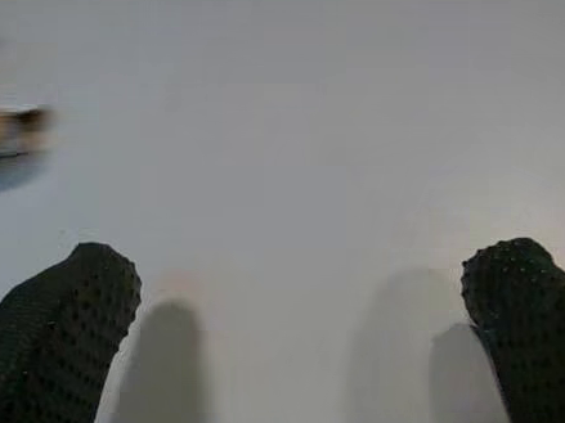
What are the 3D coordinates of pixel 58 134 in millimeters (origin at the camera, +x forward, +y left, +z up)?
(174, 75, 26)

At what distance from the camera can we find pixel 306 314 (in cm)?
12.2

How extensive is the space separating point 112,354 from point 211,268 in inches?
1.97

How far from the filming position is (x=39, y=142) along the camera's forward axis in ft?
0.562

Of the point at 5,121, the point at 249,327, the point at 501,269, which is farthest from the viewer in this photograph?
the point at 5,121

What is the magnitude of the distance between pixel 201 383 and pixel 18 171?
97 mm

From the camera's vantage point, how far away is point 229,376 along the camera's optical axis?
113mm

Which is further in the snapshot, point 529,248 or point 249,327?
point 249,327

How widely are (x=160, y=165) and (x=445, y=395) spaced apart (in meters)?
0.103

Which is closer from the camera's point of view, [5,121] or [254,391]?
[254,391]

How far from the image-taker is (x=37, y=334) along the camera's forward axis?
6.7 cm

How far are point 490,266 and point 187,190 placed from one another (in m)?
0.087

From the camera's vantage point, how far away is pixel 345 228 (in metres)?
0.138

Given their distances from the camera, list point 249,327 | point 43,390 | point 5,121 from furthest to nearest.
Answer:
point 5,121
point 249,327
point 43,390

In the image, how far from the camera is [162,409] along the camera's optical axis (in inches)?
4.26

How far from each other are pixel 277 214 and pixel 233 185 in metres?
0.017

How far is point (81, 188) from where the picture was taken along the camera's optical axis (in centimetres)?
15.7

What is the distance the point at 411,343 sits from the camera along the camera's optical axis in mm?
115

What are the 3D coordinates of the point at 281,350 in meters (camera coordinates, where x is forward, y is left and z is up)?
(0.116, 0.000, -0.031)

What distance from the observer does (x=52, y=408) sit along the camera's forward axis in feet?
0.215

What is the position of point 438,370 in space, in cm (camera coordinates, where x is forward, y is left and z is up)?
(11.1, -3.3, -3.4)

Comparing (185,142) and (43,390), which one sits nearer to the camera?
(43,390)

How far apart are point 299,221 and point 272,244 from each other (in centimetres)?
1.0
